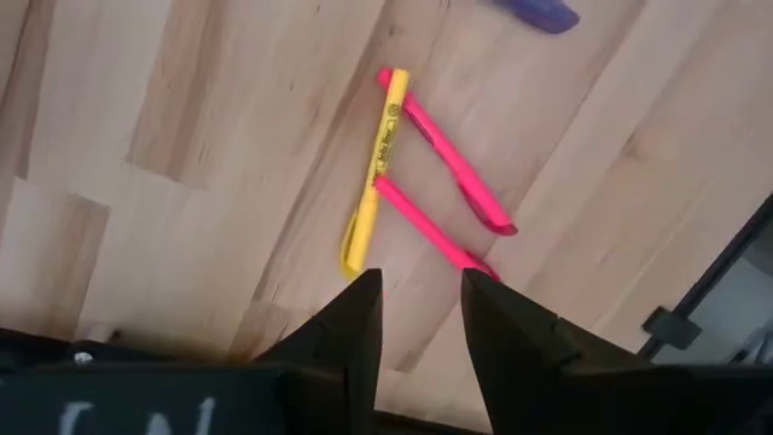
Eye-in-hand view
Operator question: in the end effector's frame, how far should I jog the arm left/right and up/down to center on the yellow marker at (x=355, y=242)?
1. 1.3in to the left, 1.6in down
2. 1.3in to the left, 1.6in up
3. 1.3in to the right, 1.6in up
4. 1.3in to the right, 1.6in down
1
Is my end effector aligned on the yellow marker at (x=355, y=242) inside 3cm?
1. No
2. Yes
1
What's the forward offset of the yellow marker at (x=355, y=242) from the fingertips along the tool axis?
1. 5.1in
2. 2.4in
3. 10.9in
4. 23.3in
1
